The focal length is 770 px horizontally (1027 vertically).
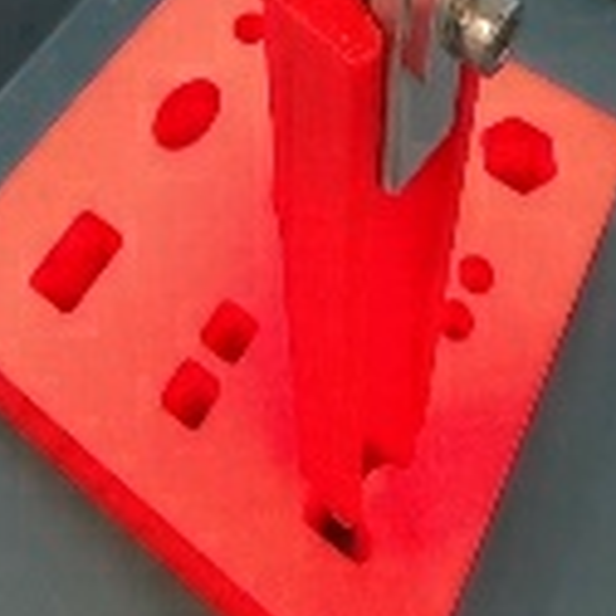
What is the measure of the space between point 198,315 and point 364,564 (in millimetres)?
97

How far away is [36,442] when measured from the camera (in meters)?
0.326

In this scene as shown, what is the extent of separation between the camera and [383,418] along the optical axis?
0.736 ft

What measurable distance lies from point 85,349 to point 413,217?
0.562ft

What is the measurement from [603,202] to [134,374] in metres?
0.204

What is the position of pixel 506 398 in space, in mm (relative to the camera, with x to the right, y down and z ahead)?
(74, 25, 287)

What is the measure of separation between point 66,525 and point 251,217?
0.122 meters

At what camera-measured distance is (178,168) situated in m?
0.334

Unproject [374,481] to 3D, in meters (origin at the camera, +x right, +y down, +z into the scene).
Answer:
(0.023, 0.046, 0.271)

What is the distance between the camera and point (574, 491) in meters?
0.324

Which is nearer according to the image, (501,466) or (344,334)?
(344,334)

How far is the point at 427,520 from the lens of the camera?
267mm

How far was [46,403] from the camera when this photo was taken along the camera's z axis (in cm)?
28.5

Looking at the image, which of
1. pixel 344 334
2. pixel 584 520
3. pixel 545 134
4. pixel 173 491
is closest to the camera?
pixel 344 334

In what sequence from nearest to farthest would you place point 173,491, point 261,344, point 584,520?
point 173,491, point 261,344, point 584,520

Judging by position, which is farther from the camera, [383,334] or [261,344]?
[261,344]

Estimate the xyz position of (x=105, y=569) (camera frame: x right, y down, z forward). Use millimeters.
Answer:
(-81, 78, 310)

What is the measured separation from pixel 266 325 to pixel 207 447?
1.74 inches

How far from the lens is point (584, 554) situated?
0.312 metres

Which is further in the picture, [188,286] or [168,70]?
[168,70]

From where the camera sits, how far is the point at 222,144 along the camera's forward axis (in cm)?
34.1

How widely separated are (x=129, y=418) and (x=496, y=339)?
14.1 cm

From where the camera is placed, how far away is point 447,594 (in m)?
0.256
